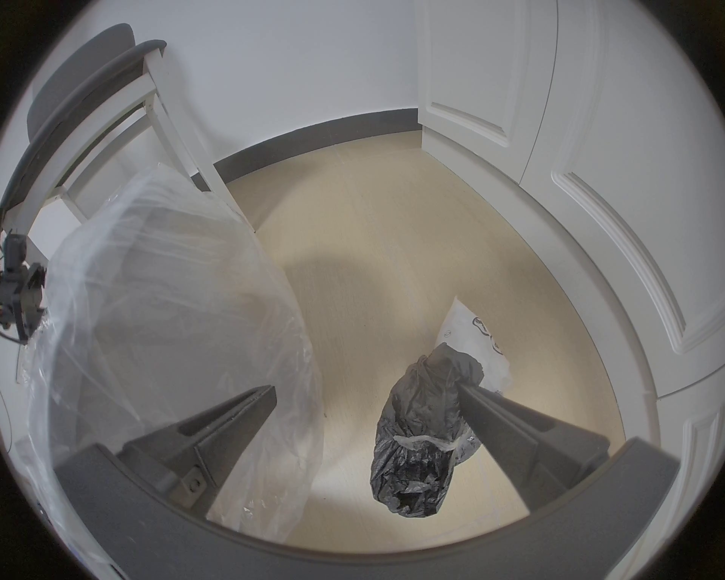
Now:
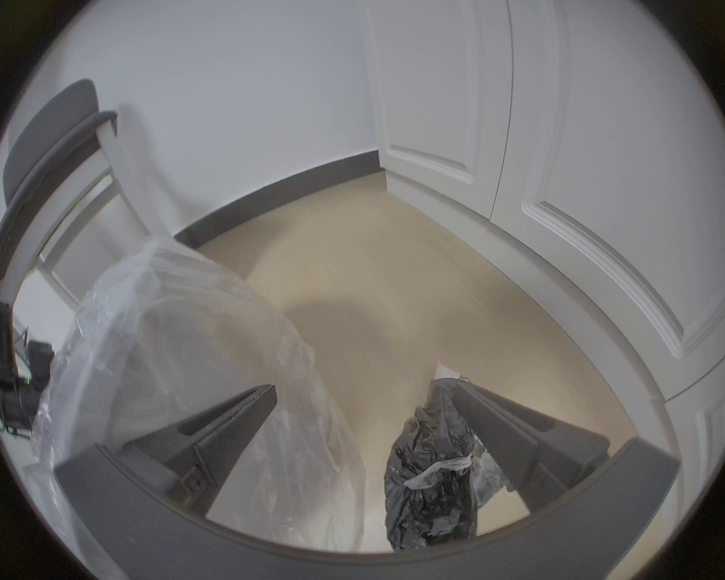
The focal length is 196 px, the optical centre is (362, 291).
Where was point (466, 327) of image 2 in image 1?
[481, 278]
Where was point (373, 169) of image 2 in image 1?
[410, 127]
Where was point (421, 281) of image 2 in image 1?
[444, 231]
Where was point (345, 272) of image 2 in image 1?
[371, 213]
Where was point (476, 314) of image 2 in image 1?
[492, 269]
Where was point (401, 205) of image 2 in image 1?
[433, 163]
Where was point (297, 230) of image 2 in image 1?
[327, 173]
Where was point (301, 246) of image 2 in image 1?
[330, 187]
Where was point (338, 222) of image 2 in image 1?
[369, 169]
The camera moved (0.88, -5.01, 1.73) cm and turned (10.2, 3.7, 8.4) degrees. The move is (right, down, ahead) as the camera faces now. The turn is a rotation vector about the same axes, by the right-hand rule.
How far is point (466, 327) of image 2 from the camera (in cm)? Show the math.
In image 1: (481, 278)
Lens distortion: too large to triangulate
Estimated depth ≈ 27.6 cm
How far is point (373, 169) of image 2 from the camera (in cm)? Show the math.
In image 1: (410, 127)
Lens distortion: too large to triangulate
Estimated depth ≈ 73.5 cm
